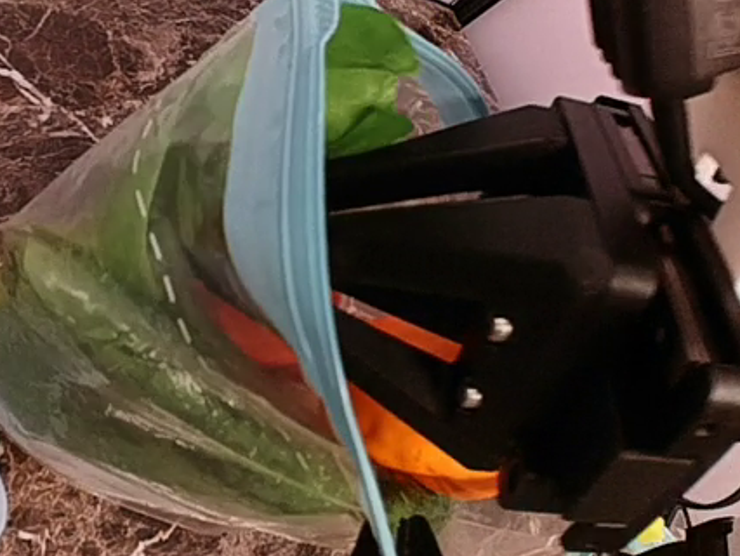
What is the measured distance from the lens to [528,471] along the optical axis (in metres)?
0.111

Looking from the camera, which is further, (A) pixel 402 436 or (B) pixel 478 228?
(A) pixel 402 436

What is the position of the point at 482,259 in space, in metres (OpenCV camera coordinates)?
(0.019, -0.003, 0.100)

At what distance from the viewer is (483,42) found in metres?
0.826

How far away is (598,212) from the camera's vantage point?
0.099m

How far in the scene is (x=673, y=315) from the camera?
0.089 metres

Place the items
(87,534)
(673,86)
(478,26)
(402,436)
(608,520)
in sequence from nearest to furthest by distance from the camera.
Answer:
(673,86) → (608,520) → (402,436) → (87,534) → (478,26)

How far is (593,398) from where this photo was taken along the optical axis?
9.8 cm

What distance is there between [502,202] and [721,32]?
50mm

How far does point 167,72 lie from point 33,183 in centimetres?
14.0

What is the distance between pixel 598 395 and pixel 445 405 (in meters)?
0.032

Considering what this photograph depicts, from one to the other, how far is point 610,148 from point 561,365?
49mm

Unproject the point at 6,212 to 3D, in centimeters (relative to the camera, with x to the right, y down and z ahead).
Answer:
(-19.3, -3.1, 27.4)

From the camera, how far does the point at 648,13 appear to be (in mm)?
72

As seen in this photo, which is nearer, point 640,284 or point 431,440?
point 640,284

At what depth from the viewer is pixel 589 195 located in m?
0.105

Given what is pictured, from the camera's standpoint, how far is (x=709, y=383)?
3.10 inches

